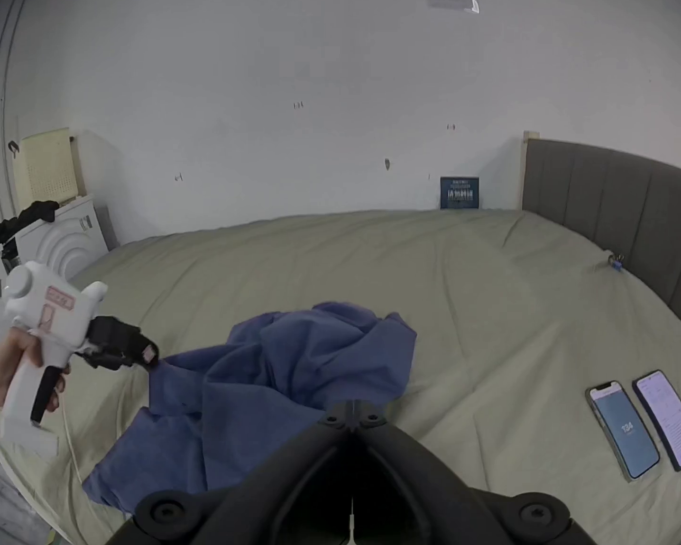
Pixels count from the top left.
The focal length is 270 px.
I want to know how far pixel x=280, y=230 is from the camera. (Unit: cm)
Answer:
89.8 cm
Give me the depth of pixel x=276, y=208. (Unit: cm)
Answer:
116.1 cm
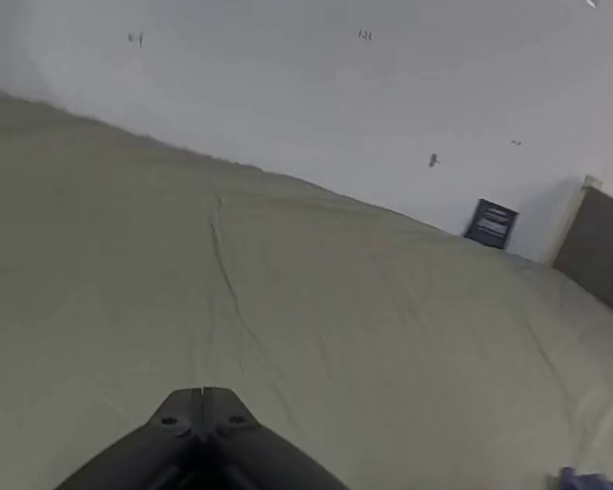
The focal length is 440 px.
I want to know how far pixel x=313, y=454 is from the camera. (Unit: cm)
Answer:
39.5 cm
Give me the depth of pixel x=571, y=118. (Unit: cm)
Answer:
135.2 cm
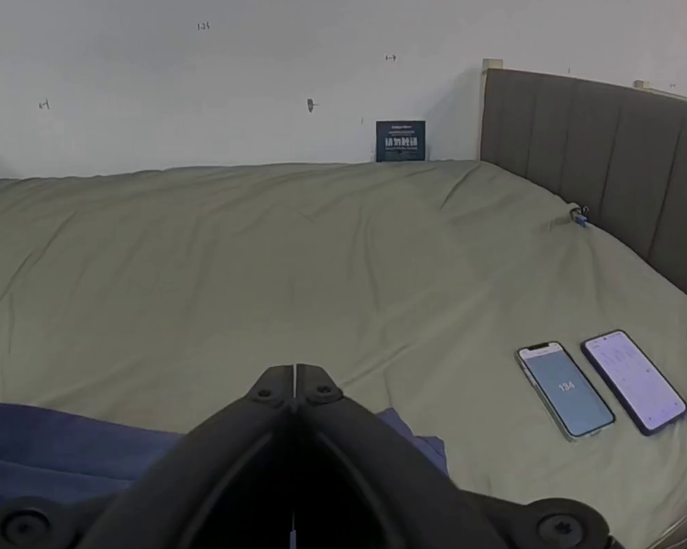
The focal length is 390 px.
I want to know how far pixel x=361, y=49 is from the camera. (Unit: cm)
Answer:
110.8 cm
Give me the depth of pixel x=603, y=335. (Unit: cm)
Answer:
47.2 cm
